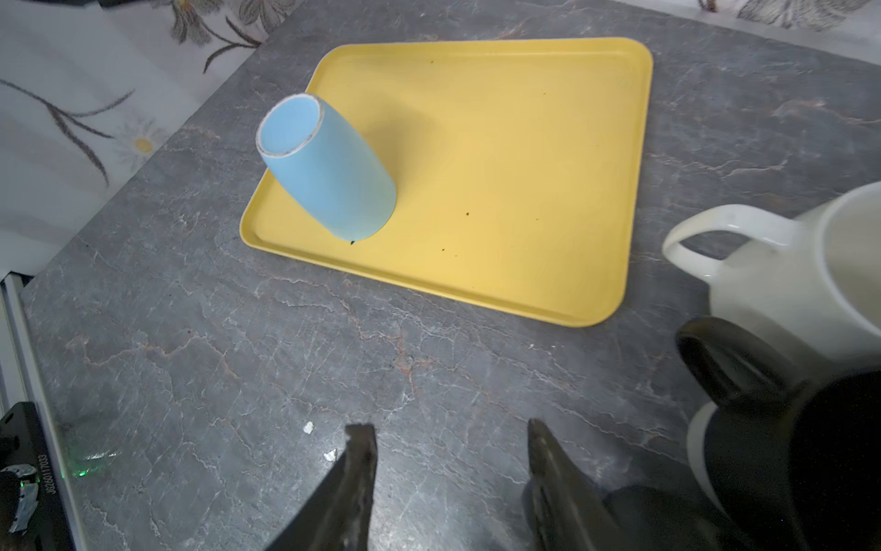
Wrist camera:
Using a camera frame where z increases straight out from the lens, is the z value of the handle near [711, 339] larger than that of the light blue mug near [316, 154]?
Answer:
no
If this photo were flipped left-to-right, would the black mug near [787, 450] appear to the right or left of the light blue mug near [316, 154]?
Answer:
left
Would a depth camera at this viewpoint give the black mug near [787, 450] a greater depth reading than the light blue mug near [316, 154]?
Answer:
no
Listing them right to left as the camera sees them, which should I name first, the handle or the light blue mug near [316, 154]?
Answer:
the handle
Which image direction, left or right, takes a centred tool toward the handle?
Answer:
right
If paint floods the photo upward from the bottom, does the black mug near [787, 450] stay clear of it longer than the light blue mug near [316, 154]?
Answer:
no
